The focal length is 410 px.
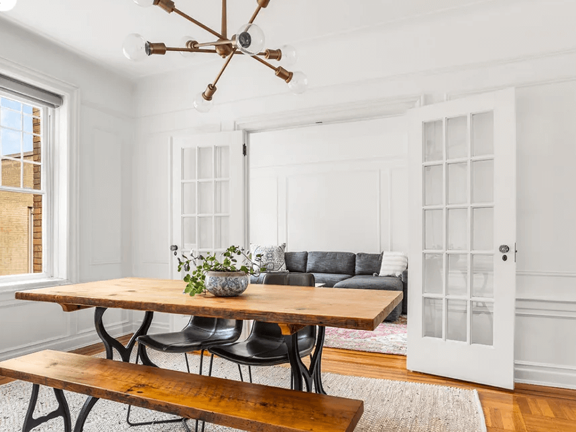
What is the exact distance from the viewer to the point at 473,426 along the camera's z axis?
2.25m

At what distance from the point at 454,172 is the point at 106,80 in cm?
352

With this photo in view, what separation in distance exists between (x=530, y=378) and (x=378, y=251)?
3857 millimetres

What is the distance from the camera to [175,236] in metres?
4.26

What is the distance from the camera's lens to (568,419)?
7.77 ft

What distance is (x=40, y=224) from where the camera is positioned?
379 cm

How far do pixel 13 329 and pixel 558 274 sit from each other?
4220 millimetres

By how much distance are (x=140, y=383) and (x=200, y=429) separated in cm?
70

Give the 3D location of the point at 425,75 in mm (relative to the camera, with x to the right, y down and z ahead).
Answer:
(1097, -1115, 3350)

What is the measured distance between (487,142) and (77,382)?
2.96 m

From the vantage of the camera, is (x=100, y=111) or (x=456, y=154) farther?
(x=100, y=111)

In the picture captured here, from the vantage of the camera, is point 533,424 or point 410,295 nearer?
point 533,424

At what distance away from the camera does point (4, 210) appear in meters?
3.49

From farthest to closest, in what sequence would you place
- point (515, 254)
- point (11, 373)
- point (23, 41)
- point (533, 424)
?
point (23, 41) > point (515, 254) > point (533, 424) > point (11, 373)

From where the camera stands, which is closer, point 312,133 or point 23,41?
point 23,41

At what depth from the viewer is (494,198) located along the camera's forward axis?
293 cm

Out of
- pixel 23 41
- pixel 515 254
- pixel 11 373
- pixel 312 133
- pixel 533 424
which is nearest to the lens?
pixel 11 373

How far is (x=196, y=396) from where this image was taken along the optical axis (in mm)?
1572

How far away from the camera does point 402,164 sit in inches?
260

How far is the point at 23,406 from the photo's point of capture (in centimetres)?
251

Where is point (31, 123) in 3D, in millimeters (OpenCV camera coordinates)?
(-2332, -837, 3787)

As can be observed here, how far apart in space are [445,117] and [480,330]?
1605 millimetres

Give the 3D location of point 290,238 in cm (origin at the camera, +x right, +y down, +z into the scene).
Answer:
(4, 42, 746)
